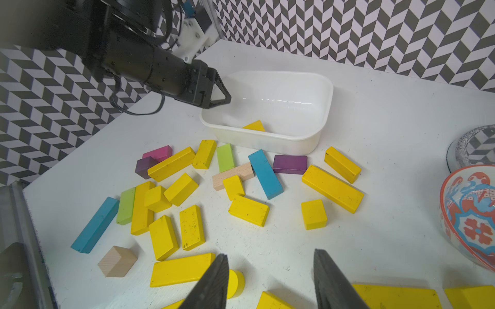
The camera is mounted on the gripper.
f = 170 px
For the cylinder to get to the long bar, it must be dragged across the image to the right.
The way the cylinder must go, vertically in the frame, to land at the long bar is up.
